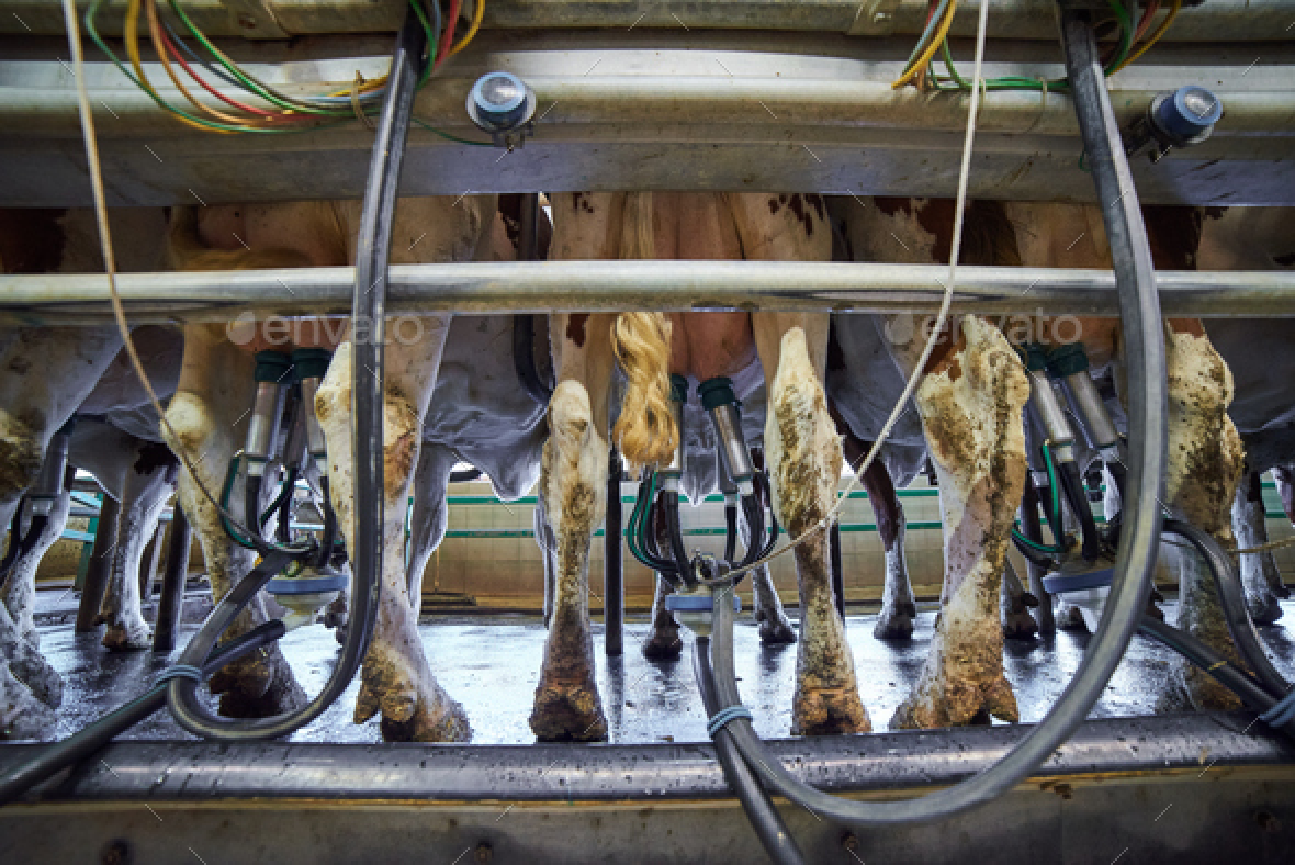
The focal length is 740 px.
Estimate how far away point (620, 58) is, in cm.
85.6
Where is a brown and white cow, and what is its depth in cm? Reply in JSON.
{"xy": [655, 427], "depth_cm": 110.8}
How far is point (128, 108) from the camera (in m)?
0.839
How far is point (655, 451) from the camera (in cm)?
110.8
